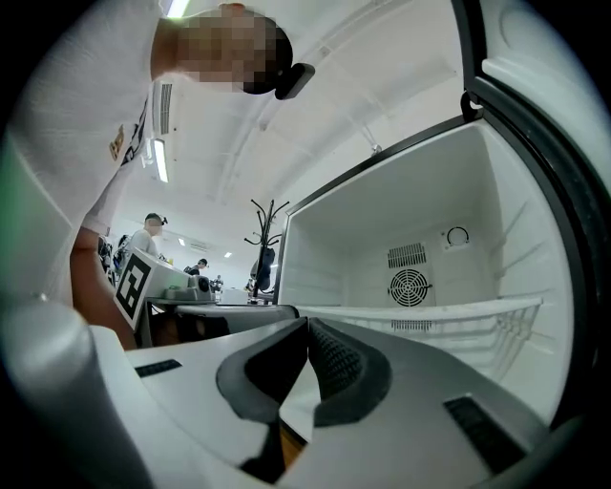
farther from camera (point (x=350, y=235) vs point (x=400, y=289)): point (x=350, y=235)
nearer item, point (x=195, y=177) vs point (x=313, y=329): point (x=313, y=329)
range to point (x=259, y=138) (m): 2.53
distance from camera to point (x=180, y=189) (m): 3.53
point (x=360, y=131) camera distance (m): 2.36
